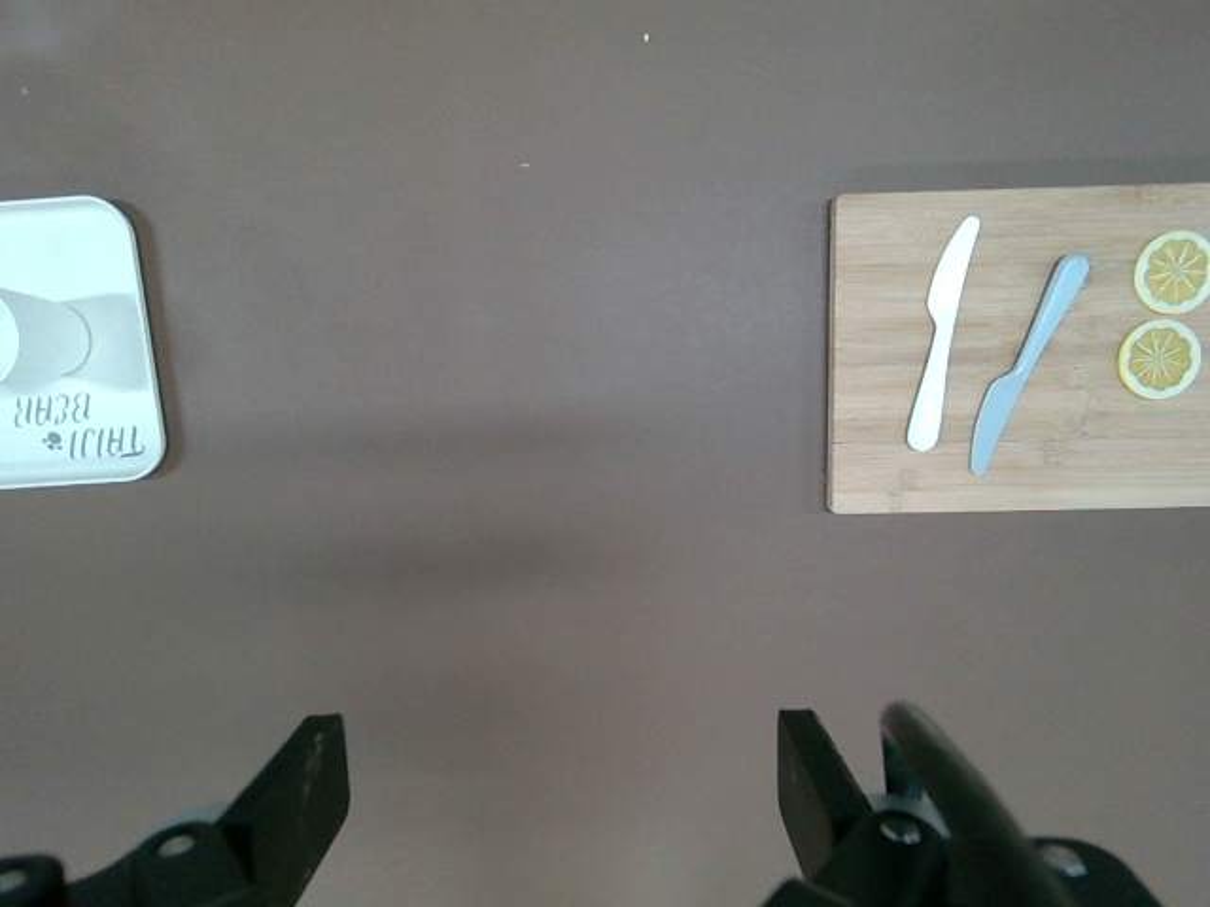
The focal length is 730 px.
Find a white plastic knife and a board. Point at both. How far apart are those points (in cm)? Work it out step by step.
White plastic knife: at (955, 259), depth ≈ 52.9 cm
Board: at (1086, 444), depth ≈ 54.9 cm
Offset across the image ≈ 17.3 cm
Depth offset = 54.9 − 52.9 = 2.0 cm
Distance = √(offset across the image² + depth offset²) = √(17.3² + 2.0²) = 17.4 cm
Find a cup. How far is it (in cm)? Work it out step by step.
Location: (44, 335)
Opposite edges: (45, 301), (45, 380)
Span in the image = 380 − 301 = 79 px
Real span ≈ 6.2 cm
Distance from the camera = focal length × real span ÷ span in the image = 730 × 6.2 ÷ 79 = 57.3 cm
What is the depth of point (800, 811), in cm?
13.0
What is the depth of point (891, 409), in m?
0.55
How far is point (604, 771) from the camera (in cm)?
60.8
